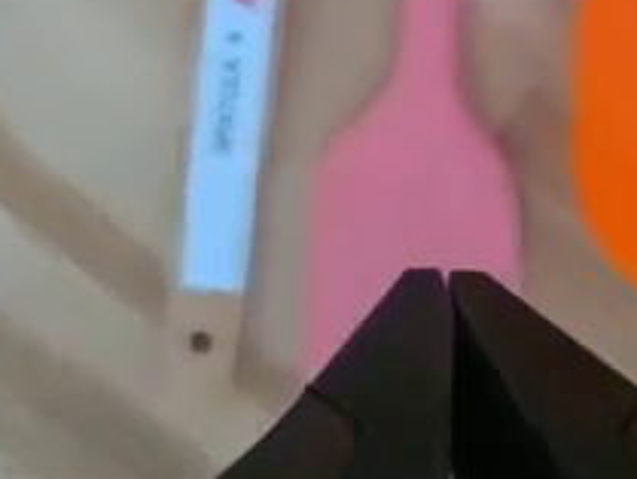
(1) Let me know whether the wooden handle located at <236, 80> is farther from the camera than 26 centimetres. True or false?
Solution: false
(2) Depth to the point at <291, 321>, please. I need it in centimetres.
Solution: About 18.9 centimetres from the camera.
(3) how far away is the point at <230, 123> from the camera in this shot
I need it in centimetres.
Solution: Approximately 17.7 centimetres.
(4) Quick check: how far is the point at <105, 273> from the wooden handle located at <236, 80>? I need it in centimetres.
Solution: About 4.6 centimetres.
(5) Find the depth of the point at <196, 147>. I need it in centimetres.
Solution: Somewhere near 17.9 centimetres.
